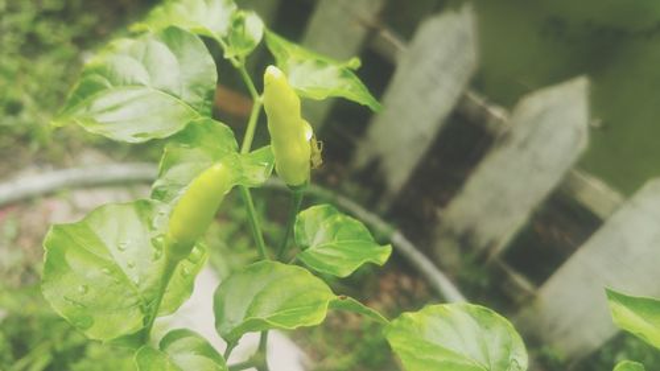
> What distance separates the surface at (206,196) from the camera? Report lengths in cm. A rough figure will do. Digits only.
31
> Camera-wise, the green foliage at (144,87) or the plant stem at (161,293), which is closer?
plant stem
> how far is it the green foliage at (144,87) to the small unripe pepper at (287,128)
Report lengths in cm. A rough figure will do. Digits only.
8
